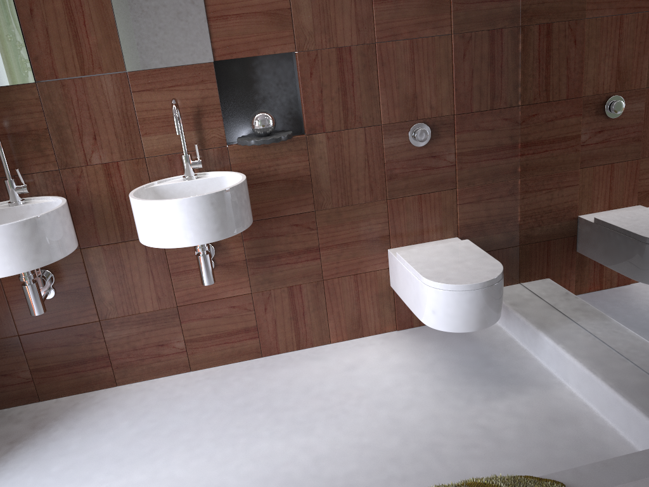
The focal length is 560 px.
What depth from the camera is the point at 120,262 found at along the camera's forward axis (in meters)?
2.26

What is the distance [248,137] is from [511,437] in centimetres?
145

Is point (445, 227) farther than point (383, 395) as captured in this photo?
Yes

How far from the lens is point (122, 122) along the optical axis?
210cm

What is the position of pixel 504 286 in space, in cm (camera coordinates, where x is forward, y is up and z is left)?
(265, -20, -85)

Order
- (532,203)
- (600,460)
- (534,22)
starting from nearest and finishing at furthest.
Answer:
(600,460), (534,22), (532,203)

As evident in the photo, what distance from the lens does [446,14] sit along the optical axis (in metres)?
2.22

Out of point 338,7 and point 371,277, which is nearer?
point 338,7

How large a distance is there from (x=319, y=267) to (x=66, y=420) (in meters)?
1.18

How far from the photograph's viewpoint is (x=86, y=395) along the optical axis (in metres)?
2.39

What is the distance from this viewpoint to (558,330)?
222 centimetres

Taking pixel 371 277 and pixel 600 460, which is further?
pixel 371 277

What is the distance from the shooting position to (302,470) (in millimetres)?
1822

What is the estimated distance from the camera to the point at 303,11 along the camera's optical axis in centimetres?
211

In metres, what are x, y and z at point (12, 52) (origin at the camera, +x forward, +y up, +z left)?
(1.96, 0.66, 1.09)

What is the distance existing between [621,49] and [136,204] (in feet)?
5.37

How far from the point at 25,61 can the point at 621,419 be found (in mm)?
2347

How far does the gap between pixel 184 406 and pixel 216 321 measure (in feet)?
1.24

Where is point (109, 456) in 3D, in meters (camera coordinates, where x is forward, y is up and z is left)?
(1.99, -0.75, 0.76)

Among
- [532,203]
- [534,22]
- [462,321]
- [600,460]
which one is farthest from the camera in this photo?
[532,203]

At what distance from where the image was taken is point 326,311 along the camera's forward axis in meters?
2.51

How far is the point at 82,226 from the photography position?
2.19 metres

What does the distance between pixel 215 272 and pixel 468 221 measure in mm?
1134
